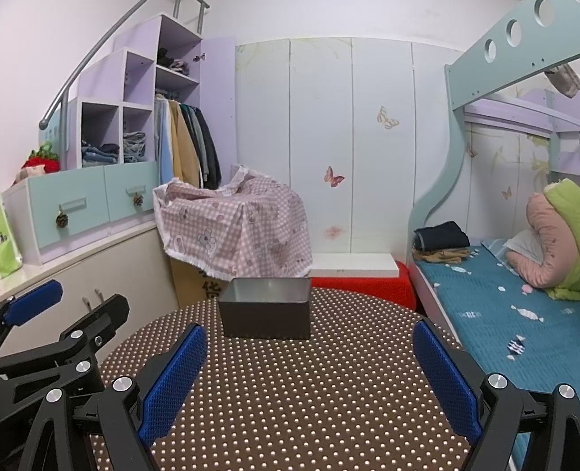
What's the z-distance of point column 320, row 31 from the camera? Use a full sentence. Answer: The range from the camera to point column 320, row 31 is 148.9 cm.
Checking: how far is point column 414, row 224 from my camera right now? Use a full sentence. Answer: Seen from the camera, point column 414, row 224 lies at a depth of 166.8 cm.
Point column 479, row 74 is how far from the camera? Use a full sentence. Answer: Point column 479, row 74 is at a depth of 94.9 cm.
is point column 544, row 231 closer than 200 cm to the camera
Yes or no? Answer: Yes.
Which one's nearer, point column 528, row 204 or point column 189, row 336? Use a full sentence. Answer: Of point column 528, row 204 and point column 189, row 336, nearest the camera position is point column 189, row 336.
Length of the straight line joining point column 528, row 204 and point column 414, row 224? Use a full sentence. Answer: Point column 528, row 204 and point column 414, row 224 are 77.9 cm apart.
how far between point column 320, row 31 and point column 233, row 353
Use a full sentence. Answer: The direct distance between point column 320, row 31 and point column 233, row 353 works out to 193.3 cm.
